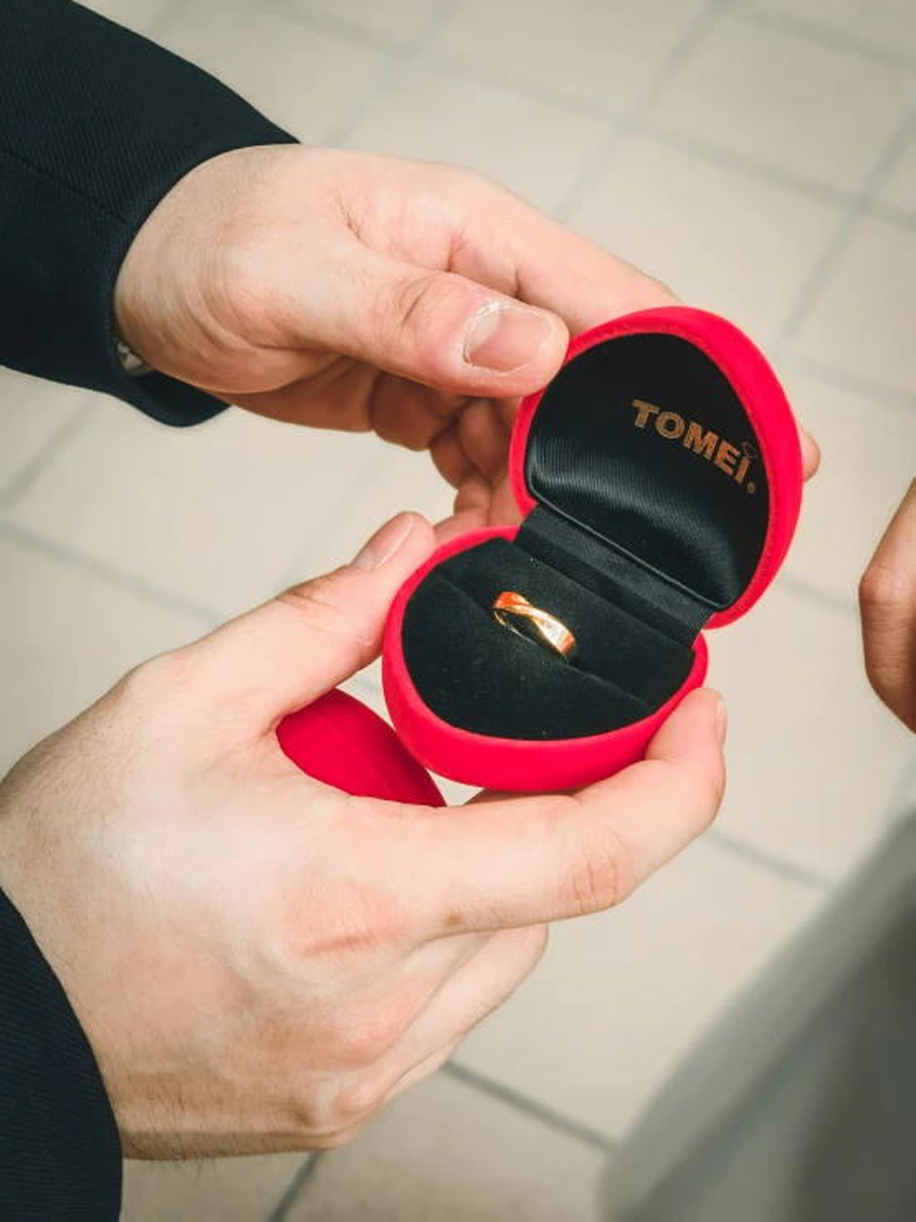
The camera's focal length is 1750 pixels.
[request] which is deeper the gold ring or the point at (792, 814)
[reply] point at (792, 814)
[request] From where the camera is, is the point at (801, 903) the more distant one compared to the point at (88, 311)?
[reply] yes
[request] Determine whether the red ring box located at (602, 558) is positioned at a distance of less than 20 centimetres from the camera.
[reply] no
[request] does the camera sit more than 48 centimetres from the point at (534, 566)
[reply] no
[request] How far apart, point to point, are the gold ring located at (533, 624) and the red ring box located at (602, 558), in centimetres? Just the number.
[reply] 2.6
